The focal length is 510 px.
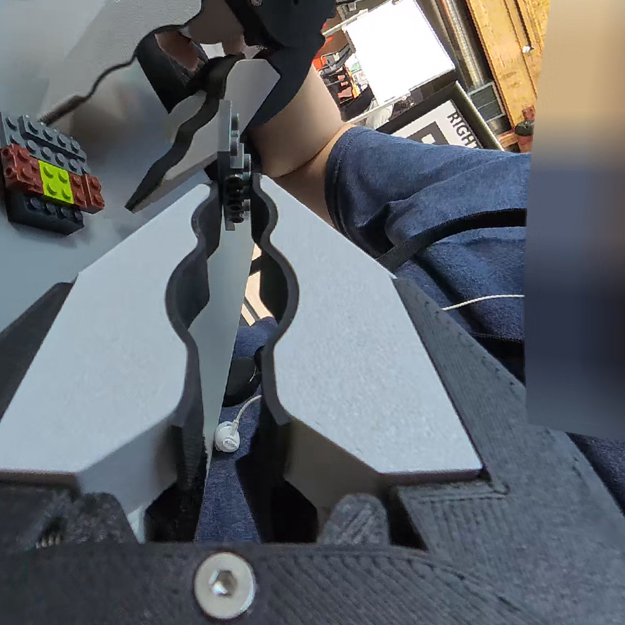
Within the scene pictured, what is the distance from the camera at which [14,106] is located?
19.8cm

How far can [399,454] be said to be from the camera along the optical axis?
7.2 centimetres

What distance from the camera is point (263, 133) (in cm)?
40.7

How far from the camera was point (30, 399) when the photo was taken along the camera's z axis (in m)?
0.07

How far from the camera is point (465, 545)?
0.213 feet

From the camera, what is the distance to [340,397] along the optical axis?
0.08 metres
